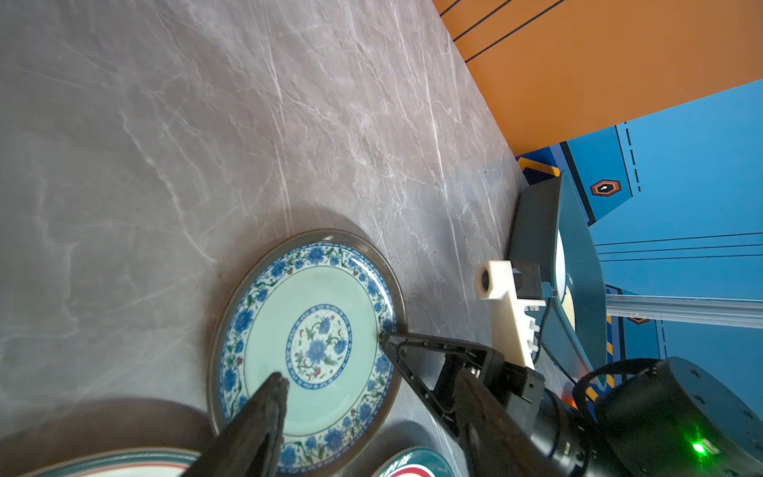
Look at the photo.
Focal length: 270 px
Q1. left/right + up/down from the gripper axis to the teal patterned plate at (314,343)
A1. 3.9 centimeters left, 6.3 centimeters down

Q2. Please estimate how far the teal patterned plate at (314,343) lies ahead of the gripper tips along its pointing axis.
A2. 7.7 centimeters

